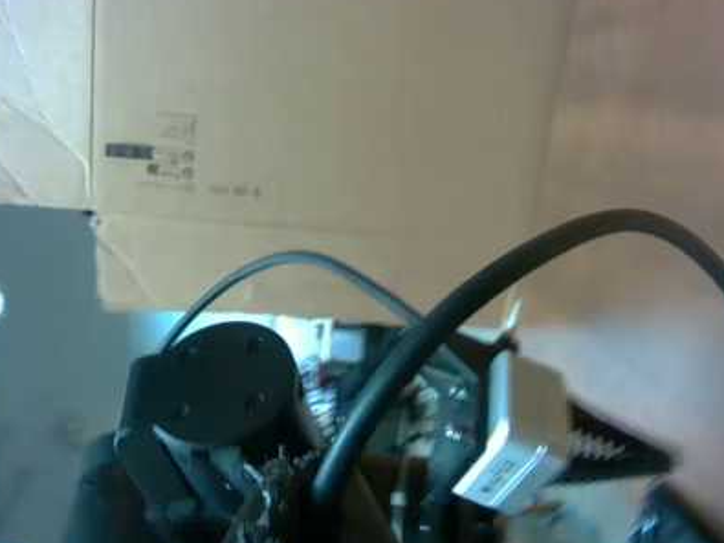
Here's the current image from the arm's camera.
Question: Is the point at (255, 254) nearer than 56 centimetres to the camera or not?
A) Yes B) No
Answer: B

